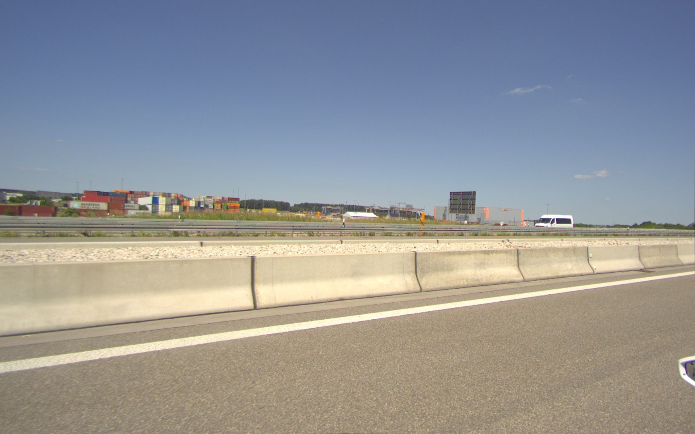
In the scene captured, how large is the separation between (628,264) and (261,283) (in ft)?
42.5

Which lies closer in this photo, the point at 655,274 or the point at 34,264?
the point at 34,264

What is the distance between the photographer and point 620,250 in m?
12.5

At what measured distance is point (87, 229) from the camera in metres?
19.9

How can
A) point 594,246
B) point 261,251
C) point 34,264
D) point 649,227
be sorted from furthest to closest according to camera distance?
point 649,227, point 594,246, point 261,251, point 34,264

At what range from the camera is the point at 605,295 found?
7.30 m

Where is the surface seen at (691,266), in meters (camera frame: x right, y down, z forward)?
(12.16, 1.62, 12.71)

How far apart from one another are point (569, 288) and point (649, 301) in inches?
55.8

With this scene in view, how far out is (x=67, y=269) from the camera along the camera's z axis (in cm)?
465

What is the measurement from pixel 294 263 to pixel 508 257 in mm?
5956

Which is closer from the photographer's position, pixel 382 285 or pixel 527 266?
pixel 382 285

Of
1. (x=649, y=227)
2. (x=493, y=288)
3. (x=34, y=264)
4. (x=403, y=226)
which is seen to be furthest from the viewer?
(x=649, y=227)

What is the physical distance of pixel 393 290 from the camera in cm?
712

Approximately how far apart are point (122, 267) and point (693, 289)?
11.6 metres

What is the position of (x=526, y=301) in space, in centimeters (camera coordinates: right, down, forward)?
(327, 146, 661)

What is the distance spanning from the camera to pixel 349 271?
22.4 ft

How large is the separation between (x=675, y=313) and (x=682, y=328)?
38.7 inches

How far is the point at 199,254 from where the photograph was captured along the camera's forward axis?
6.10m

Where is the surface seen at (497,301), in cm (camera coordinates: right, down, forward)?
(272, 145, 658)

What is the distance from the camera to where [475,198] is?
5363 centimetres

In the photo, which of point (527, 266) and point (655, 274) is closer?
point (527, 266)

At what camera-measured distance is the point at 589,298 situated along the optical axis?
7.11m

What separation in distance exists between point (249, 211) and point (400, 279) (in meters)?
35.4
